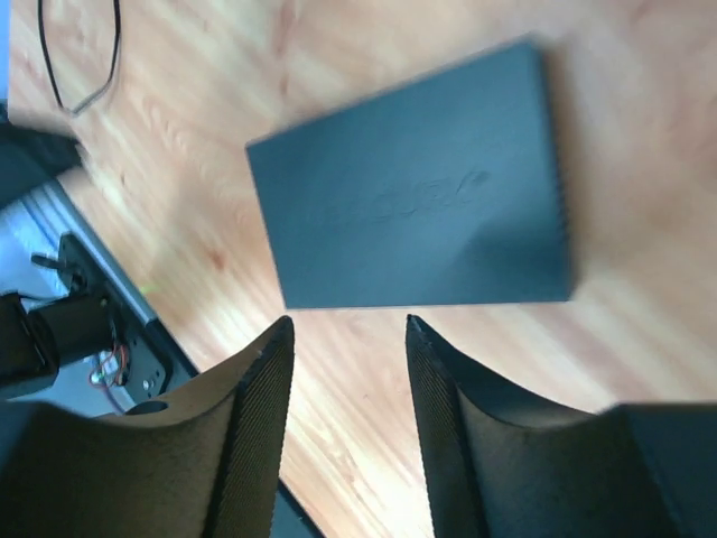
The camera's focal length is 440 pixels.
Would you say the surface at (118, 381) sits under 230 millimeters away from the camera?
no
quick check: the surface at (428, 100) or the surface at (369, 219) closer to cam? Tell me briefly.
The surface at (428, 100) is the nearer one.
distance camera the surface at (419, 47)
Tell me briefly.
Looks like 201 millimeters.
Depth comparison between the surface at (175, 305) and the surface at (583, 388): which is farther? Tell me briefly.
It's the surface at (175, 305).
Guess how far the surface at (152, 381) is from the lens. Tell me briefly.
Approximately 421 millimeters.
